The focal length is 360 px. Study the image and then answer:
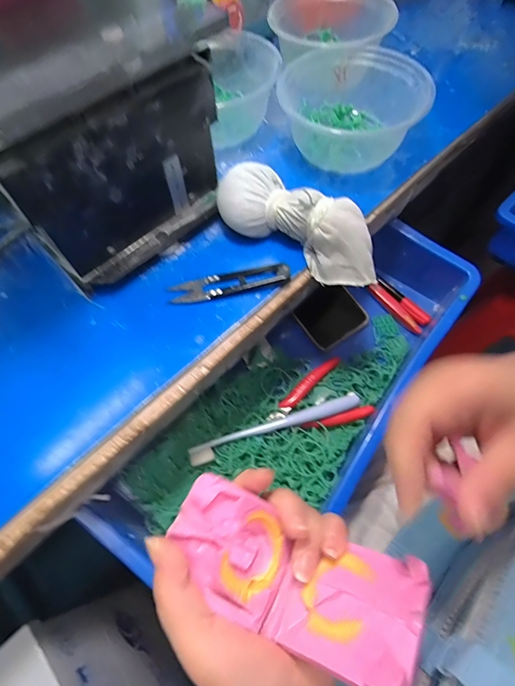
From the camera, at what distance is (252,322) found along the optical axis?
29.1 centimetres

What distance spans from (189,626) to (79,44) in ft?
0.95

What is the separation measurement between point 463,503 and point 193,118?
0.960 feet

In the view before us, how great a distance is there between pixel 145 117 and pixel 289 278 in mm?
155

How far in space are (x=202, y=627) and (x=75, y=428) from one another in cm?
15.5

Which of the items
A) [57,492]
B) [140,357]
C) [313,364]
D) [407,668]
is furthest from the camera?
[313,364]

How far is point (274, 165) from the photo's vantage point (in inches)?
14.47

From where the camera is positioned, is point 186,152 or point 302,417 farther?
point 302,417

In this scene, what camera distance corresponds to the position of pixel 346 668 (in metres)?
0.15

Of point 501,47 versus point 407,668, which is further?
point 501,47

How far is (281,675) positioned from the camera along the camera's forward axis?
172mm

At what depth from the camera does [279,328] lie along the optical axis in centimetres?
43.7

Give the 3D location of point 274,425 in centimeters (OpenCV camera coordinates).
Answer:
(1.7, 8.7, 37.6)

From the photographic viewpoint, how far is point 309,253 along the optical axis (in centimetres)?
30.6

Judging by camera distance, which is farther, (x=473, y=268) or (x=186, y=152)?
(x=473, y=268)

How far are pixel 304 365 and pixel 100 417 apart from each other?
234 millimetres

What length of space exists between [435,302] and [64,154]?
41.7 centimetres

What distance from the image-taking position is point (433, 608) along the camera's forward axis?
24.9 cm

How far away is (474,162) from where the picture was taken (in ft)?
2.09

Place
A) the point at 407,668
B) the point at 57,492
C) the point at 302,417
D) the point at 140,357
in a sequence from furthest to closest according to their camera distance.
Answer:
the point at 302,417 > the point at 140,357 > the point at 57,492 > the point at 407,668

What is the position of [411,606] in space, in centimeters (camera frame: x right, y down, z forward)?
(7.1, 12.1, 16.5)

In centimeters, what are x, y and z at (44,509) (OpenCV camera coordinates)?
(-13.8, 10.8, 23.2)

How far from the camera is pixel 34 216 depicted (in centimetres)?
22.8
